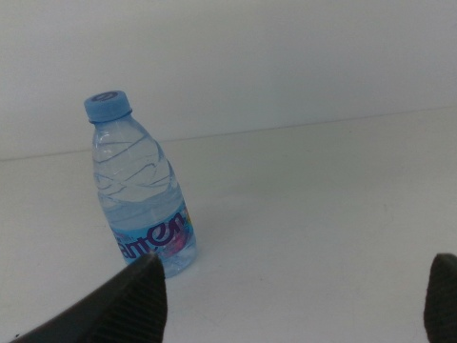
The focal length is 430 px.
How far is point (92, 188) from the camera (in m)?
0.57
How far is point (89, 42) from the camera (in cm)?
58.9
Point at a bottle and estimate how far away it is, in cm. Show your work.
Pixel: (141, 186)
Endpoints: (101, 93), (171, 277)
Span in the image = sqrt((171 - 101)**2 + (277 - 93)**2) = 197 px
Actual span ~ 16.6 cm
Distance = focal length * actual span / span in the image = 430 * 16.6 / 197 = 36.2 cm
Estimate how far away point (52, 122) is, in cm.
65.8
